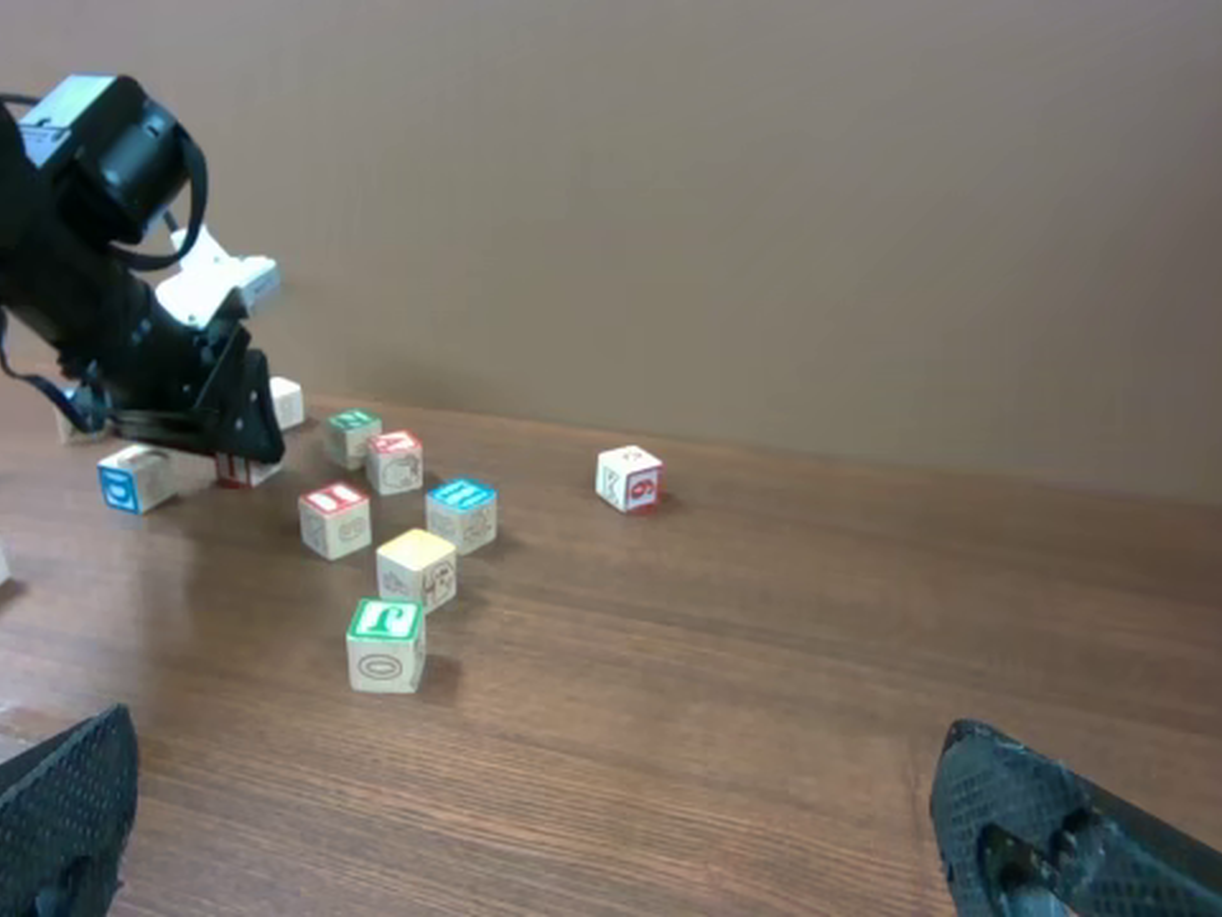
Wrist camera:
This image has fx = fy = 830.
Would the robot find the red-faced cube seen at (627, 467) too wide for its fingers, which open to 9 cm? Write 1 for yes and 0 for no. 0
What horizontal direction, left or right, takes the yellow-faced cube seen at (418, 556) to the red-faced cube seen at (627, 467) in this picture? right
